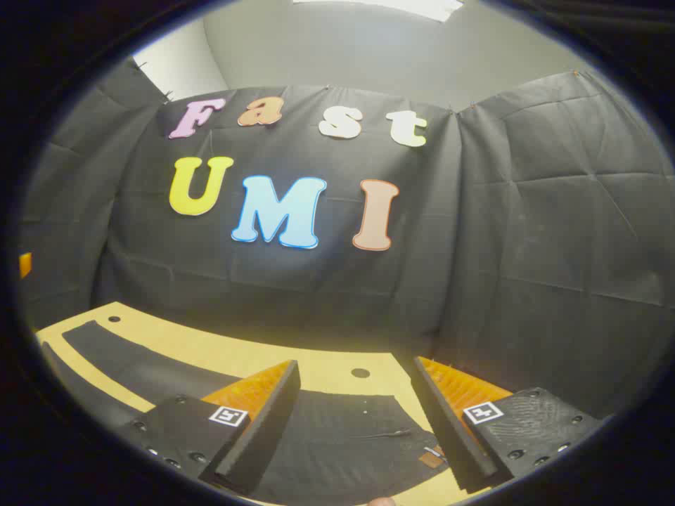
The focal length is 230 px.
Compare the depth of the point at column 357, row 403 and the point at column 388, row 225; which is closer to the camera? The point at column 357, row 403.
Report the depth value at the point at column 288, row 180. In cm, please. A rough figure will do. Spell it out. Eighty-nine centimetres.
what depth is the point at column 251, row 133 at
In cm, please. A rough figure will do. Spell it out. Ninety centimetres.
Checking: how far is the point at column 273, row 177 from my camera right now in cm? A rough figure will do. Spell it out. Eighty-nine centimetres.
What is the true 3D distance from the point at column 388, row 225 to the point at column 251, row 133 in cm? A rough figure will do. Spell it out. Seventy-nine centimetres.
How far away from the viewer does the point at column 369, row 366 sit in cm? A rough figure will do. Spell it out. Sixty-two centimetres.
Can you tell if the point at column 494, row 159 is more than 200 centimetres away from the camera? No.
